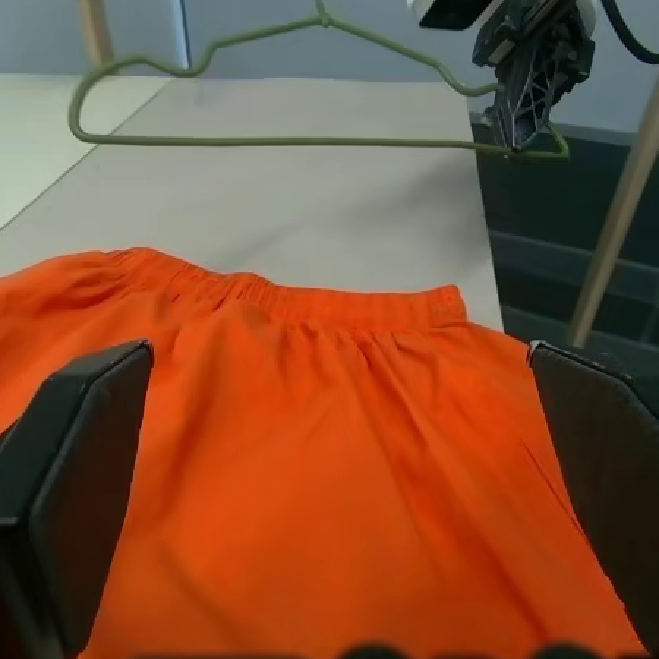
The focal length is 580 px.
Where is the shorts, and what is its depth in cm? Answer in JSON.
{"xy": [350, 483], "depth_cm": 23.2}
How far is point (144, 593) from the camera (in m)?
0.20
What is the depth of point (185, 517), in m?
0.22
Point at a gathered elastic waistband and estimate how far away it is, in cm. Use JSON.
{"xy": [151, 270], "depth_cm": 36.1}
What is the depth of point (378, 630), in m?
0.19
